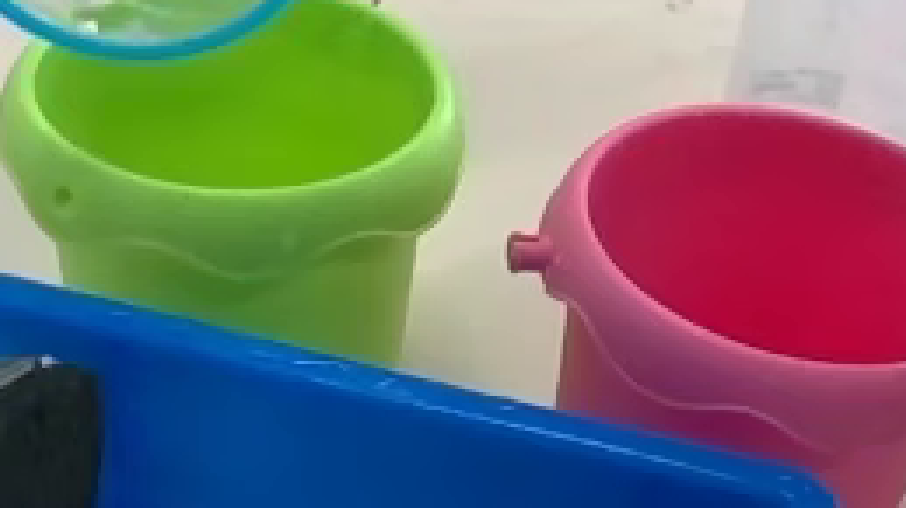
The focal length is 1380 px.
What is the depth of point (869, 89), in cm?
47.8
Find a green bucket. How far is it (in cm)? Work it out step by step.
Pixel: (201, 222)
Opposite edges: (9, 88), (444, 205)
Apparent size = √((444 - 9)² + (205 - 88)²) = 450 px
Physical size ≈ 10.7 cm
Depth = focal length × physical size / apparent size = 1380 × 10.7 / 450 = 32.8 cm
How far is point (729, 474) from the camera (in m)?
0.27
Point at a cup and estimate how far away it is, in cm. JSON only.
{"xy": [869, 36], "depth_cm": 46.6}
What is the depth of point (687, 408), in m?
0.29
